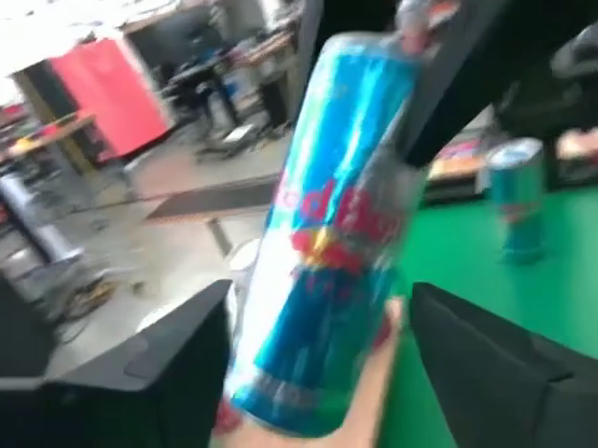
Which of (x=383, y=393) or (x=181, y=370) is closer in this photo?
(x=181, y=370)

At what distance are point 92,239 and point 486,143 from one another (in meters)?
3.703

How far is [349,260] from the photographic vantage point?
12.6 centimetres

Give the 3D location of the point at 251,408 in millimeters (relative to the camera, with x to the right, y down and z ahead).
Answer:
(-16, 61, 131)

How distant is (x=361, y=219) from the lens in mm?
126

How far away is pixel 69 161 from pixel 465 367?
4.385 metres

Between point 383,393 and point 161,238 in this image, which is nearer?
point 383,393

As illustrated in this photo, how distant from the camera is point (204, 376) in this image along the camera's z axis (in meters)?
0.077

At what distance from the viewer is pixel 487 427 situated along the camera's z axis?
72 millimetres

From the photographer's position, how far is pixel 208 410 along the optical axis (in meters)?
0.081

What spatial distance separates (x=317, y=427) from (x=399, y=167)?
8.9 cm

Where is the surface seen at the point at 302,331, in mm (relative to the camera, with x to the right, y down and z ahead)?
(1, 34, 126)

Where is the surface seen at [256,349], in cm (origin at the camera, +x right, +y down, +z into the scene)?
(-1.4, 4.1, 13.1)

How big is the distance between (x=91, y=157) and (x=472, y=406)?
187.92 inches

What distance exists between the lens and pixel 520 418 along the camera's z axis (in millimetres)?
64

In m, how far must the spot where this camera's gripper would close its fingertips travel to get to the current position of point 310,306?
0.017

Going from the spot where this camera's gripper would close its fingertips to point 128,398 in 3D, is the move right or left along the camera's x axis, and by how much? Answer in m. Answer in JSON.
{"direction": "left", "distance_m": 0.027}

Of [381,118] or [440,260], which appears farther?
[440,260]

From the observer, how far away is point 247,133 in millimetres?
4180

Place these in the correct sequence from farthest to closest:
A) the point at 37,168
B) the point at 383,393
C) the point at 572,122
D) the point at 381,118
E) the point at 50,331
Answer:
the point at 37,168 > the point at 50,331 > the point at 572,122 > the point at 383,393 > the point at 381,118

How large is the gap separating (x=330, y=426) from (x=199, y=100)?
14.776 feet

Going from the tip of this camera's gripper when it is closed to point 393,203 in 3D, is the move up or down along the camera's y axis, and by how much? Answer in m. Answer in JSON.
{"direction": "up", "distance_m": 0.027}

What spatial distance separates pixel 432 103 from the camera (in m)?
0.121

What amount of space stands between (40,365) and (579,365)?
2695mm

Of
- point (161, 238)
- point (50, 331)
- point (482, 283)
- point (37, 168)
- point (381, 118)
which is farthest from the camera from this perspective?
point (37, 168)

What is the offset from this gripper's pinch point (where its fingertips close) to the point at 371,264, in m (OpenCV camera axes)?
(0.016, -0.007, 0.019)

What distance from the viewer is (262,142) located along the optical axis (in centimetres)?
417.7
